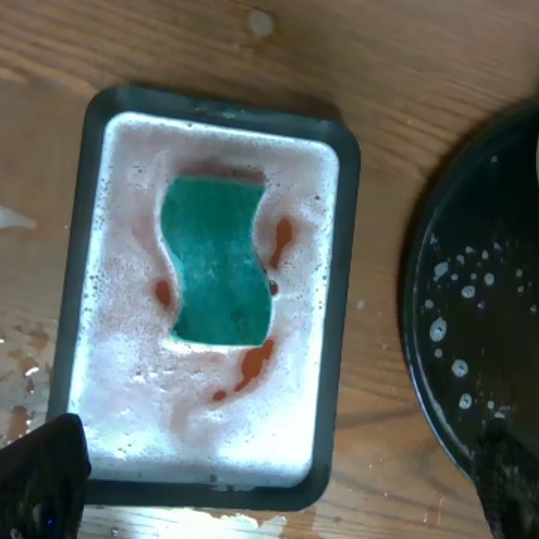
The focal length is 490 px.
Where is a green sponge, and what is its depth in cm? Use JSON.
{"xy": [210, 204], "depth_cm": 35.0}
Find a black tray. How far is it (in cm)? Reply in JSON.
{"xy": [482, 208], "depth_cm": 39.8}
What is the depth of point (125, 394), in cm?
33.6
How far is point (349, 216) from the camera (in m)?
0.369
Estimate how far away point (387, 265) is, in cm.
39.0
